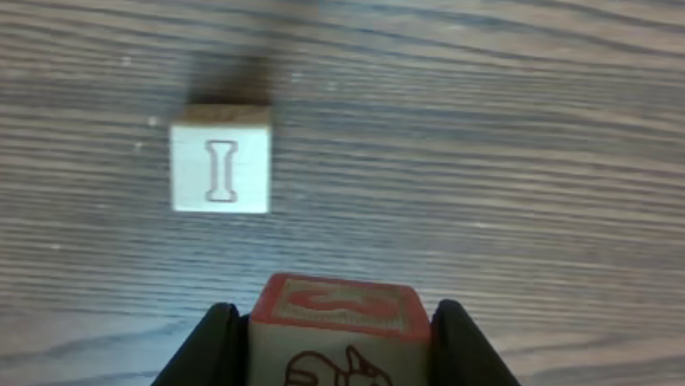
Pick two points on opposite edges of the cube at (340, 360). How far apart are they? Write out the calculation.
Real span ≈ 2.7 cm
Endpoints: (249, 358), (427, 363)
Apparent span = √((427 - 249)² + (363 - 358)²) = 178 px
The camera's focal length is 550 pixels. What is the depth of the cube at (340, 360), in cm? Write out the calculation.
Distance = focal length · real span / apparent span = 550 · 2.7 / 178 = 8.3 cm
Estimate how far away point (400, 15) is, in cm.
19.1
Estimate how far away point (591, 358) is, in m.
0.23
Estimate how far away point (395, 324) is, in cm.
8.5
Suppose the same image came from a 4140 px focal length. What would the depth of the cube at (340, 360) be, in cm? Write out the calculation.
Distance = focal length · real span / apparent span = 4140 · 2.7 / 178 = 62.8 cm
